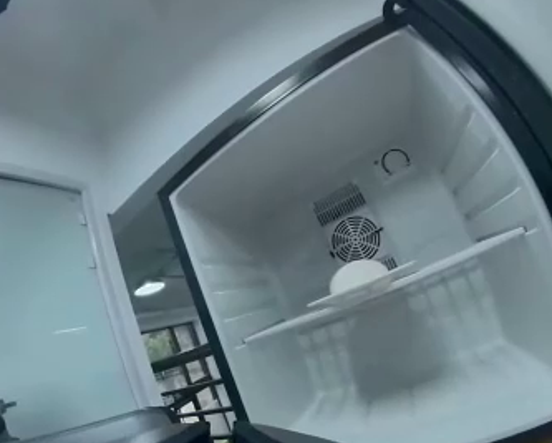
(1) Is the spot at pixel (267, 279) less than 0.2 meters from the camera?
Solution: No.
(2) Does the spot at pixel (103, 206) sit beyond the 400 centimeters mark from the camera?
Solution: No.
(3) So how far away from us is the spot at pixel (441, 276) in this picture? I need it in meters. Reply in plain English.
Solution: The estimated depth of the spot at pixel (441, 276) from the camera is 0.38 meters.
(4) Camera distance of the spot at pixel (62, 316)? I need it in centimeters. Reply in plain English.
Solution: The z-distance from the camera to the spot at pixel (62, 316) is 95 centimeters.
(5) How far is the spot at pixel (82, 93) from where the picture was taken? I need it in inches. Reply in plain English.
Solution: The camera is separated from the spot at pixel (82, 93) by 81 inches.
